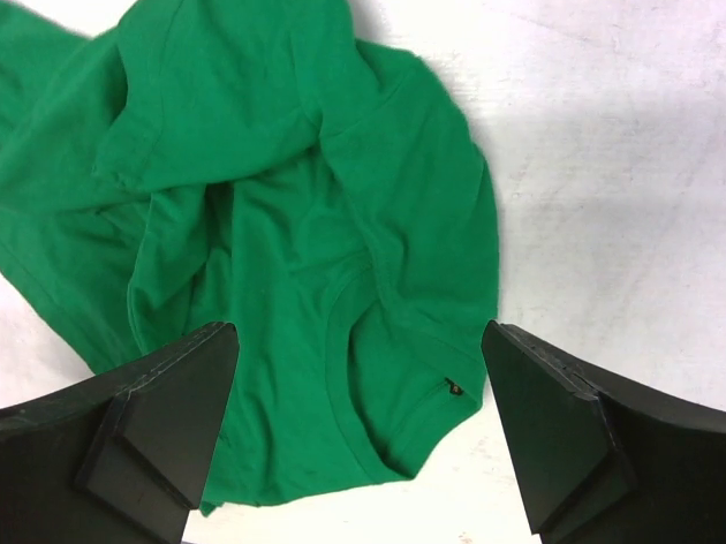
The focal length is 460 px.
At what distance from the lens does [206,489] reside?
324 mm

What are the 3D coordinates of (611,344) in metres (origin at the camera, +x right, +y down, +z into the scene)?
(0.138, 0.040, 0.250)

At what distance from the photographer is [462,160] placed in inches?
8.72

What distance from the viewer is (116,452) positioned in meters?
0.08

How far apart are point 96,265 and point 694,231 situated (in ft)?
1.16

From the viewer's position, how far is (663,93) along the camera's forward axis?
210 mm

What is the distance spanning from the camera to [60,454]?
0.206 feet

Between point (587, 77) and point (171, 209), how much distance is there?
0.22 m

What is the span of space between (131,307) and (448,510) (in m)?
0.24

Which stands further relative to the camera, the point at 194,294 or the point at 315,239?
the point at 194,294

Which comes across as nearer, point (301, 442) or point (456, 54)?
point (456, 54)

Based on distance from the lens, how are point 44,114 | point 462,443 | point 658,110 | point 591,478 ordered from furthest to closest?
point 462,443 → point 44,114 → point 658,110 → point 591,478

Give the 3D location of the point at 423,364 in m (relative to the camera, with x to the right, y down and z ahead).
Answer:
(0.037, 0.057, 0.278)

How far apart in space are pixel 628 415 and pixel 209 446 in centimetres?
10.2

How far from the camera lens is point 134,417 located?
83 millimetres

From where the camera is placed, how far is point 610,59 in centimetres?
21.1

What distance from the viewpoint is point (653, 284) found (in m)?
0.24

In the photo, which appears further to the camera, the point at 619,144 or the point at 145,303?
the point at 145,303

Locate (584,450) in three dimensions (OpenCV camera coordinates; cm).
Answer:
(4.1, 3.3, 8.4)

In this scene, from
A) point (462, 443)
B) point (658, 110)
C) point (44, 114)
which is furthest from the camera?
point (462, 443)

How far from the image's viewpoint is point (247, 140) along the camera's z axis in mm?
221

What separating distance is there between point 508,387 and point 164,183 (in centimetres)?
19.5

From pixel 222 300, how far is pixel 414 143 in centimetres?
16.1
